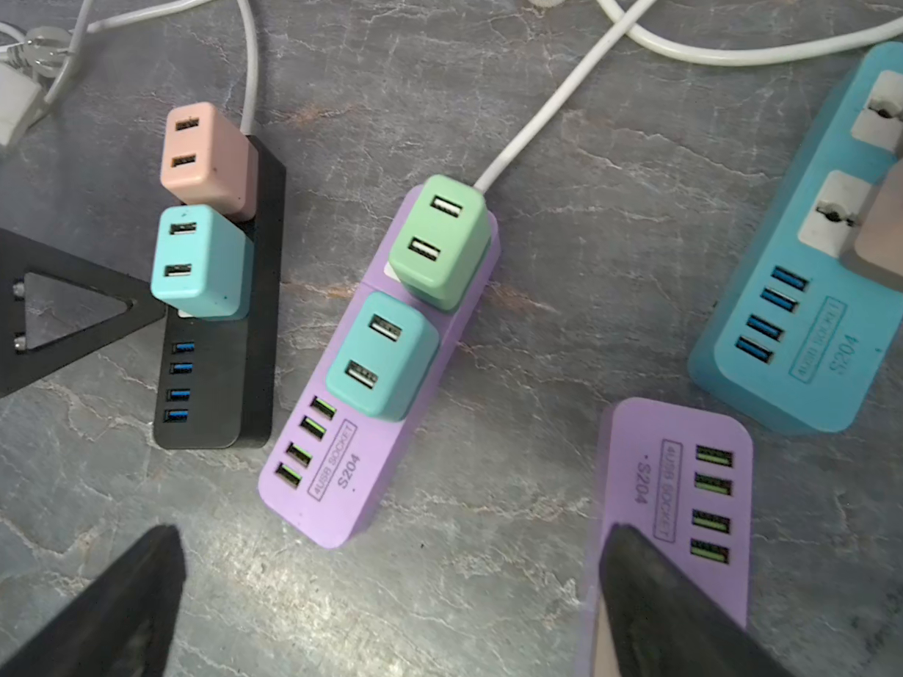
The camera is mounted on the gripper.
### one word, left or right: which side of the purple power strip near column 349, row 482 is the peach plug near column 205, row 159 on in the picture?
left

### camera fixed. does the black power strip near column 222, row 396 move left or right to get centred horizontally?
right

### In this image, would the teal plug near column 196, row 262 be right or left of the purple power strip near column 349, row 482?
left

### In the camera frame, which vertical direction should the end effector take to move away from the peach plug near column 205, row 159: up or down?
down

